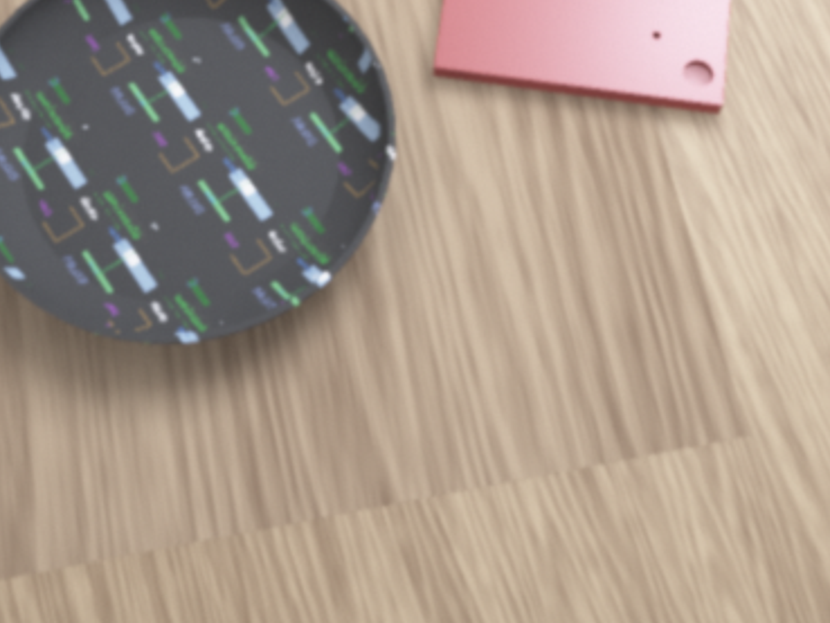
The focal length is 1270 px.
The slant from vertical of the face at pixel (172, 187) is 90 deg.
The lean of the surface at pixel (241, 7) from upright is 59 deg.
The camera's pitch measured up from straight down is 20 deg.
